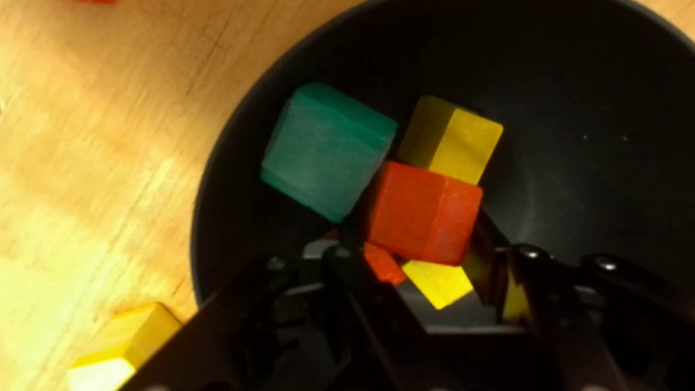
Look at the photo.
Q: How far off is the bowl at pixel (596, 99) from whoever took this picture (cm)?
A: 15.1
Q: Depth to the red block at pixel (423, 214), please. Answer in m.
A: 0.149
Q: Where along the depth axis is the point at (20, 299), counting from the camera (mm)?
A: 211
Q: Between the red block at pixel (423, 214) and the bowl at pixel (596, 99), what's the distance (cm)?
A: 7.1
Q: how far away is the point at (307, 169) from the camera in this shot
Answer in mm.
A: 149
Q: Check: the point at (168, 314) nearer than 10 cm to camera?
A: no
